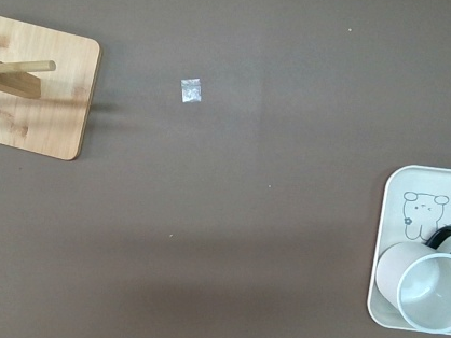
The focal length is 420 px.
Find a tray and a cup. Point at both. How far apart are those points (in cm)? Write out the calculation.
Tray: pixel (425, 198), depth ≈ 54.4 cm
Cup: pixel (429, 284), depth ≈ 55.6 cm
Offset in the image plane ≈ 11.6 cm
Depth offset = 55.6 - 54.4 = 1.2 cm
Distance = sqrt(offset in the image plane^2 + depth offset^2) = sqrt(11.6^2 + 1.2^2) = 11.7 cm
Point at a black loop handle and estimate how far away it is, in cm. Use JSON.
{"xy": [445, 233], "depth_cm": 52.6}
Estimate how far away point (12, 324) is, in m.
0.58
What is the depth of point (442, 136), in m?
0.54
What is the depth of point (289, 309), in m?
0.57
